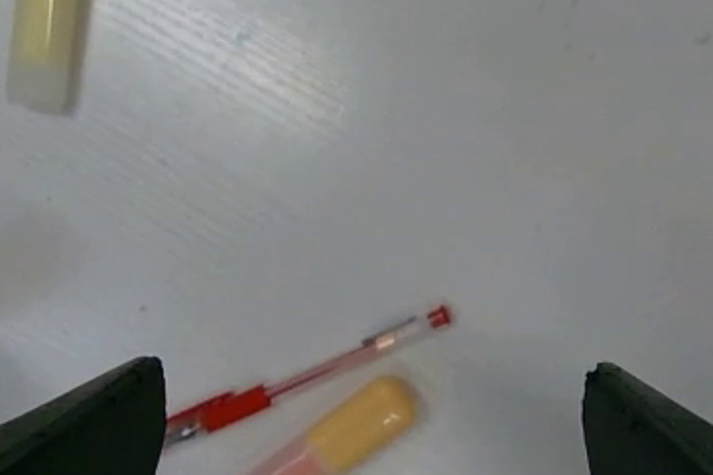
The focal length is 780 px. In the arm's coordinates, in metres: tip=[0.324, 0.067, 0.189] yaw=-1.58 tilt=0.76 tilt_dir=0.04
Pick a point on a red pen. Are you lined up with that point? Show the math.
Red pen: pixel (223, 410)
Where the gripper would land, going straight down: (410, 280)
Offset right in the picture ≈ -0.078 m
Offset up in the picture ≈ -0.056 m
Picture right, in the arm's axes = (cos(yaw), sin(yaw)) = (cos(-1.58), sin(-1.58)) = (-0.009, -1.000)
Picture up, in the arm's axes = (-sin(yaw), cos(yaw)) = (1.000, -0.009)
Move = offset right * picture right + offset up * picture up = -0.078 * (-0.009, -1.000) + (-0.056) * (1.000, -0.009) = (-0.055, 0.079) m
New position = tip + move = (0.324, 0.067) + (-0.055, 0.079) = (0.269, 0.146) m
Distance to move = sqrt((-0.055)^2 + 0.079^2) = 0.096 m
Lined up (within 0.02 m)? 0.096 >= 0.02, so no
